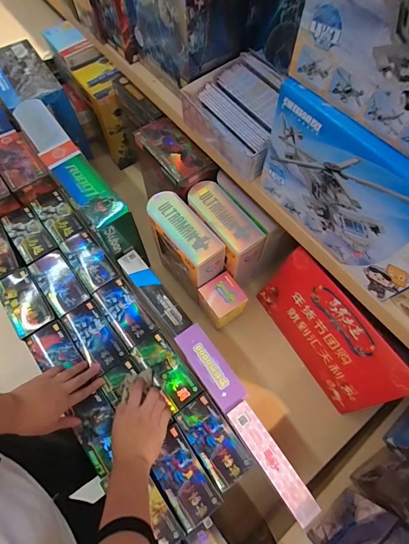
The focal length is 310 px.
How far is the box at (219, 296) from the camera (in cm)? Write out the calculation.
Opposite edges: (210, 280), (235, 318)
Physical span ≈ 9.4 cm
Span in the image = √((235 − 210)² + (318 − 280)²) = 45 px
Depth = focal length × physical span ÷ span in the image = 310 × 9.4 ÷ 45 = 64.8 cm
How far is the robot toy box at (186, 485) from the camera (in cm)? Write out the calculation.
Opposite edges: (167, 430), (216, 509)
Physical span ≈ 16.3 cm
Span in the image = √((216 − 167)² + (509 − 430)²) = 93 px
Depth = focal length × physical span ÷ span in the image = 310 × 16.3 ÷ 93 = 54.3 cm
